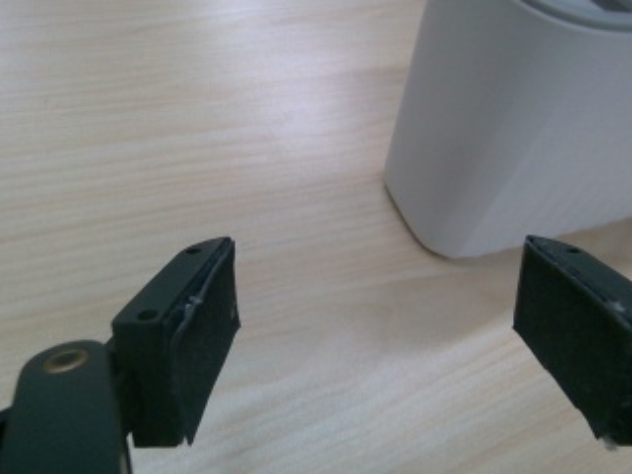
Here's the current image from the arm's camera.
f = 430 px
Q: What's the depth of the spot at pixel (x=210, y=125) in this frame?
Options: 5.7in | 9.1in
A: 9.1in
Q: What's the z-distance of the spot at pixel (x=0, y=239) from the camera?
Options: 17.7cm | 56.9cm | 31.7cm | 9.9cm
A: 17.7cm
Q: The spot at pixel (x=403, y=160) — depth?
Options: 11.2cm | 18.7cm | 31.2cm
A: 18.7cm
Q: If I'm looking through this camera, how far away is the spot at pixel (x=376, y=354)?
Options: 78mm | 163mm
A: 163mm
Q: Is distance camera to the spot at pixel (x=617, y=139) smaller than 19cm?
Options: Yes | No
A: Yes
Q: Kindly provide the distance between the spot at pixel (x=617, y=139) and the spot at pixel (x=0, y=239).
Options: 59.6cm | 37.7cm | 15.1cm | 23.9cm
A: 23.9cm
